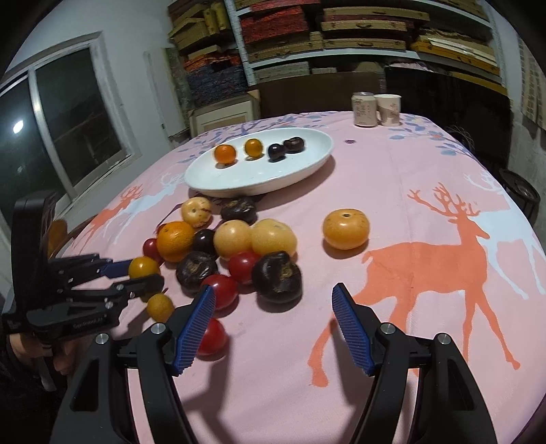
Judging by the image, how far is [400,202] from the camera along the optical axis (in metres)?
0.216

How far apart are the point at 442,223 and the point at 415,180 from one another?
0.305 feet

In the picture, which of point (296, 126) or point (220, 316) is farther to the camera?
point (296, 126)

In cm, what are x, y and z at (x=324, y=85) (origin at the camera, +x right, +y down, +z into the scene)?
(32.4, -95.6, 108.8)

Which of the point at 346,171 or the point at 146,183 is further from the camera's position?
the point at 146,183

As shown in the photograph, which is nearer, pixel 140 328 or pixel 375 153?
pixel 140 328

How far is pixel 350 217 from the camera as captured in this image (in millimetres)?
176

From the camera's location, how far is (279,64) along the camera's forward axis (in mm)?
1117

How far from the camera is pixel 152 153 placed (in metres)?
1.335

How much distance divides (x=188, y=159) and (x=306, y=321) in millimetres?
530

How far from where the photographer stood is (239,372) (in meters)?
0.121

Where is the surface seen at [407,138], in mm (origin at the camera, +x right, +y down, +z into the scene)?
(288, -204, 356)

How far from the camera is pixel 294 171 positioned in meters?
0.243

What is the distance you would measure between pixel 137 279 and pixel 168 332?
4.78 inches

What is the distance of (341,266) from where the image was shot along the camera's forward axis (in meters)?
0.173

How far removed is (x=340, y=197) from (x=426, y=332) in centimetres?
18.2

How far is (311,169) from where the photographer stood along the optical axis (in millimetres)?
263

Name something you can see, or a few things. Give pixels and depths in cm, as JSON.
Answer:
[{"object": "pink deer-print cloth", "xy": [427, 256], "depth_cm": 15.4}, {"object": "orange persimmon", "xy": [345, 229], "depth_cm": 17.2}]
